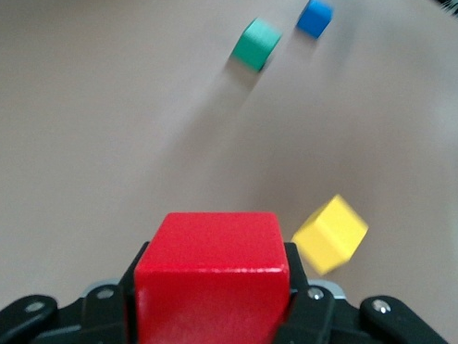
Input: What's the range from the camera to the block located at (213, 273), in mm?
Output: That's 105 millimetres.
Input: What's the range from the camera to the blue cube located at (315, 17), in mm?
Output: That's 673 millimetres.
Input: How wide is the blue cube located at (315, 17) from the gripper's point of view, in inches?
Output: It's about 2.0 inches across.
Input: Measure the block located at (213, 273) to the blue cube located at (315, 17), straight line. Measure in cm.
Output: It's about 63.7 centimetres.
